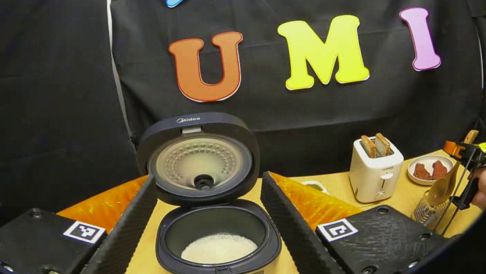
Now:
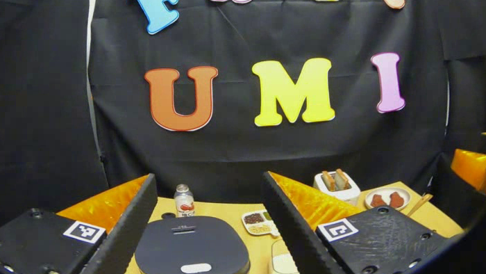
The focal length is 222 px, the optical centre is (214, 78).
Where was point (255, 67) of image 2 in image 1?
[280, 29]
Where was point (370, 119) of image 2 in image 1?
[407, 79]
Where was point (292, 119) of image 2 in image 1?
[325, 80]
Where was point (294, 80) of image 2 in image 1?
[322, 39]
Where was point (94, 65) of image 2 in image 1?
[117, 44]
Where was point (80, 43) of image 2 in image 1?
[102, 25]
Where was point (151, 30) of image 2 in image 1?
[170, 3]
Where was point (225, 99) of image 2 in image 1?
[253, 64]
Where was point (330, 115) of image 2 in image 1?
[364, 74]
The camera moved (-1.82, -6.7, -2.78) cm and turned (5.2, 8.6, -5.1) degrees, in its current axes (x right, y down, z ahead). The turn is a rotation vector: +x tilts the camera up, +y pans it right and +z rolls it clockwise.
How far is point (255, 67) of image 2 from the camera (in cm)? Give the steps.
Match in image 1: (280, 29)
Lens distortion: too large to triangulate
Depth by eye: about 84.9 cm
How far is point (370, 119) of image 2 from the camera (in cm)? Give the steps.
Match in image 1: (407, 79)
Lens distortion: too large to triangulate
Depth by eye: about 74.9 cm
